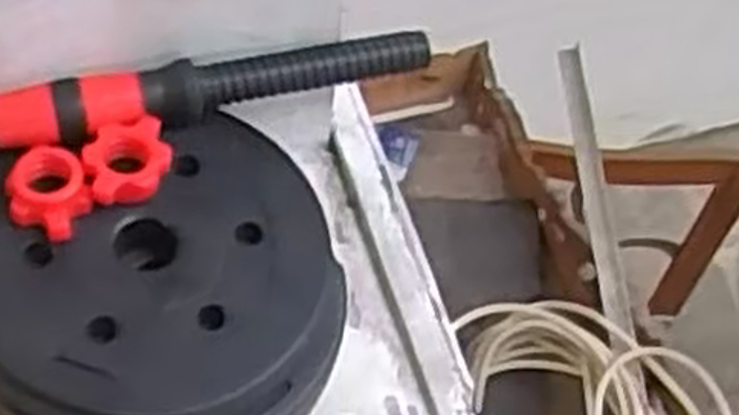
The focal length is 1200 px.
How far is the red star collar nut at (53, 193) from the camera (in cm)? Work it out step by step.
Edges: (53, 145), (53, 242)
Real size: about 4.8 cm
Size in the image = 242 - 145 = 97 px
Distance from the camera = focal length * real size / size in the image = 1200 * 4.8 / 97 = 59.4 cm
